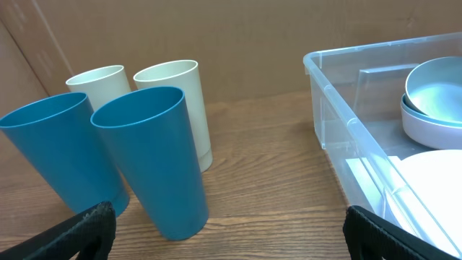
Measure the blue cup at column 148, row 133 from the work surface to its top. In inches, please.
6.5in
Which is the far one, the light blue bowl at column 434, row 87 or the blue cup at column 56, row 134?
The light blue bowl
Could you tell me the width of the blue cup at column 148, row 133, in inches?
3.0in
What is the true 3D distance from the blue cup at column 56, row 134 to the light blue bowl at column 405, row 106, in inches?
17.4in
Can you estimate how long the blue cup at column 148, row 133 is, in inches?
6.9in
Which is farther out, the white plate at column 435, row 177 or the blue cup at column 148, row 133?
The white plate
